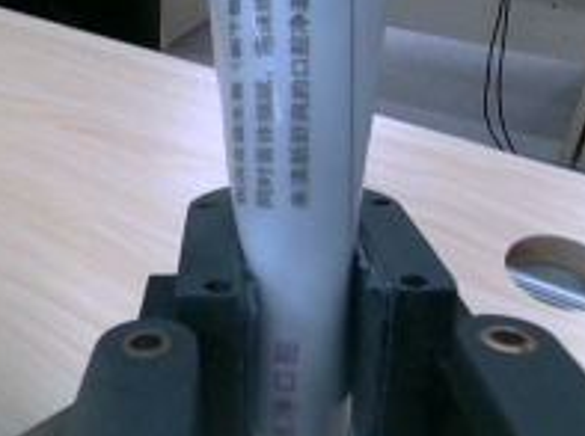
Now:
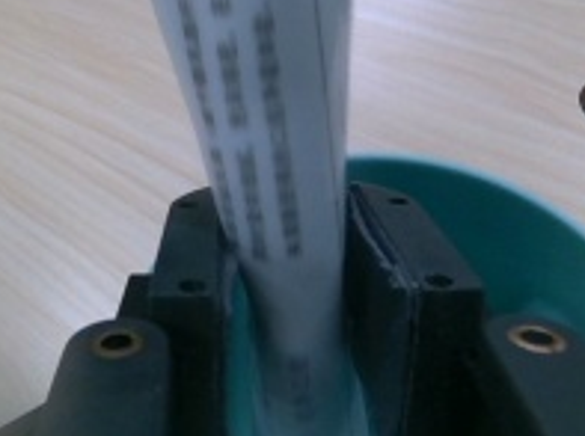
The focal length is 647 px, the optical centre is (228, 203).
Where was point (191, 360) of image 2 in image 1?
on the gripper
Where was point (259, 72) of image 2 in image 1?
moved
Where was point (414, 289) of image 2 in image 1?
on the gripper
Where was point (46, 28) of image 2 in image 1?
[2, 188]
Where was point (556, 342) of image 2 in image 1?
on the gripper
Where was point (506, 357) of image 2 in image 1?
on the gripper
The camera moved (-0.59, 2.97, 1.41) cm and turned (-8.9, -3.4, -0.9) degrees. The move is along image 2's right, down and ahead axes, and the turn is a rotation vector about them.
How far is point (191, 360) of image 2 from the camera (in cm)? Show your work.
In image 1: it moves with the camera, so can't triangulate
Depth: about 7.5 cm
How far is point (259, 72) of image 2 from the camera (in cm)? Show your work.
In image 1: it moved, so can't triangulate
Depth: about 7.3 cm
